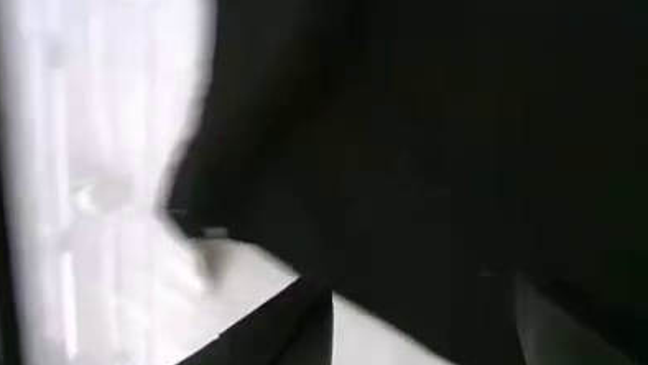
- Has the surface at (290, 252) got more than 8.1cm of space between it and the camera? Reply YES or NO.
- YES.
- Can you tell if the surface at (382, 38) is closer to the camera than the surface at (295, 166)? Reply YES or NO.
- YES.
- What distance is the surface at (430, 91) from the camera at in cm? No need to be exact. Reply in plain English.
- The estimated depth of the surface at (430, 91) from the camera is 15cm.
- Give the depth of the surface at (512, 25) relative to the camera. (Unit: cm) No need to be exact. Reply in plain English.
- Along the camera's viewing axis, the surface at (512, 25) is 13cm out.
